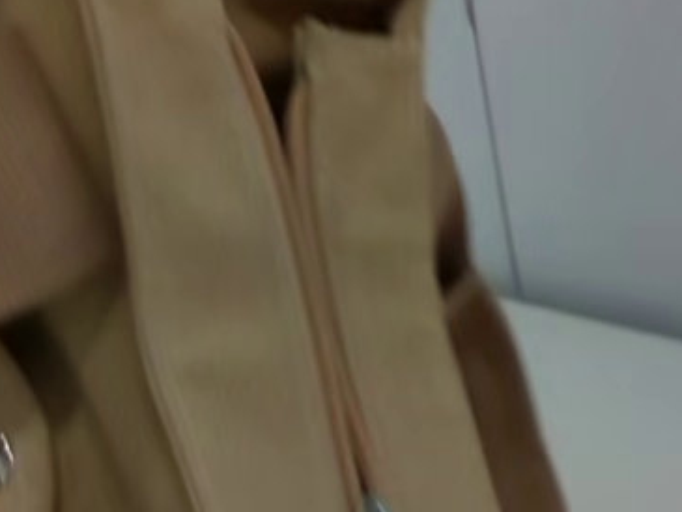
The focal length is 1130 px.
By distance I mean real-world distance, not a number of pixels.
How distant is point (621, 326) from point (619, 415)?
111 mm

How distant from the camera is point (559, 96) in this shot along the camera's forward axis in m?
0.67

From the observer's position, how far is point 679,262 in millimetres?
653

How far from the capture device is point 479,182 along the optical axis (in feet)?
2.48

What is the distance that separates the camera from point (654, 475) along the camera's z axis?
1.849 feet

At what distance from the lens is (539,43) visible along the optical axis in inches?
26.04

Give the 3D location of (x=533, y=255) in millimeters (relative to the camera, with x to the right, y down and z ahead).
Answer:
(126, -1, 743)

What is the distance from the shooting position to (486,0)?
2.221ft

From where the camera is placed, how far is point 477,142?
740 millimetres

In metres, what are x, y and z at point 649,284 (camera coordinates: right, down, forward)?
(0.184, 0.017, 0.677)

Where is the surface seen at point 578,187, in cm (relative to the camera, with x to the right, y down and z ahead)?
(14.4, -4.1, 68.7)

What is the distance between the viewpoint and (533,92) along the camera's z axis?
0.68 meters

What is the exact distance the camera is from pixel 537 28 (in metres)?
0.66
